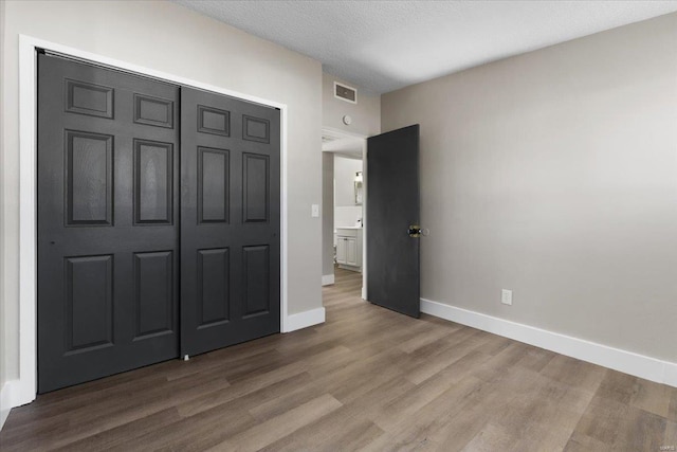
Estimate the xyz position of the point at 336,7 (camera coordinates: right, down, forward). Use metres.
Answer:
(-0.01, -1.60, 2.26)

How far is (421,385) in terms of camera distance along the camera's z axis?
6.68ft

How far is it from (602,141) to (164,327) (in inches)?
144

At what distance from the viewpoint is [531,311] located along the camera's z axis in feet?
9.16

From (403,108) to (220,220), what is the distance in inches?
102

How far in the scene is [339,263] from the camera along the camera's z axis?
267 inches

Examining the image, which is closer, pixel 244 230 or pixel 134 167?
pixel 134 167

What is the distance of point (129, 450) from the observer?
1.44 metres

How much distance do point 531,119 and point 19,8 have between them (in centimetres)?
371

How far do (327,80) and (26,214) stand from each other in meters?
2.85

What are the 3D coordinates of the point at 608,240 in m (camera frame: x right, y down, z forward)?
(2.09, 0.11, 2.39)

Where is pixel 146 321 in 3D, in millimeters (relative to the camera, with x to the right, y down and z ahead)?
(-1381, 685, 2215)

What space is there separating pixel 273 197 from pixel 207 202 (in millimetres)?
581

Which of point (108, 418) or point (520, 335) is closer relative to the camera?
point (108, 418)

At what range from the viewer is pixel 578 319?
8.32 feet

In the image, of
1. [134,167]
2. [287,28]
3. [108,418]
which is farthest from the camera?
[287,28]

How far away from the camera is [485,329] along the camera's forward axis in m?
3.07

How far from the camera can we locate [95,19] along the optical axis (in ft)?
6.50

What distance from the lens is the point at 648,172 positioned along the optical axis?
2229 millimetres

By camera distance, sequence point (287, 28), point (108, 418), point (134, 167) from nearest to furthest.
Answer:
1. point (108, 418)
2. point (134, 167)
3. point (287, 28)

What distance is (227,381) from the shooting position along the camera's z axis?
206 centimetres

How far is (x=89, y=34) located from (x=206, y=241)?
153cm

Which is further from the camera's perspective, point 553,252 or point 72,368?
point 553,252
